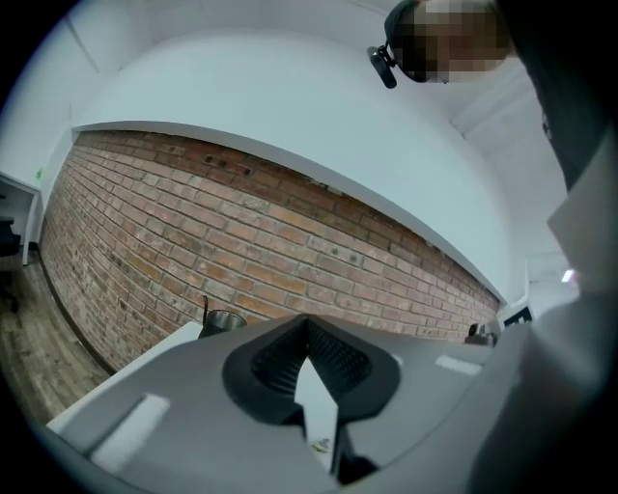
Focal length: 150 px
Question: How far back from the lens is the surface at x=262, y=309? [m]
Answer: I'd estimate 0.487 m.

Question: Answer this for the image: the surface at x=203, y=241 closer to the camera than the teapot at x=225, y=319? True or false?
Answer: false

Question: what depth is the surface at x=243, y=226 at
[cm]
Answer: That's 50.6 cm.

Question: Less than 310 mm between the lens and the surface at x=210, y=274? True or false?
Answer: false

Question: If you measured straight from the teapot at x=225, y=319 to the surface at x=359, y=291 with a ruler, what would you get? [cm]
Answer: approx 49.0 cm

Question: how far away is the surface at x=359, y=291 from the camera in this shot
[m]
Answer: The camera is 0.564 m from the surface at x=359, y=291.

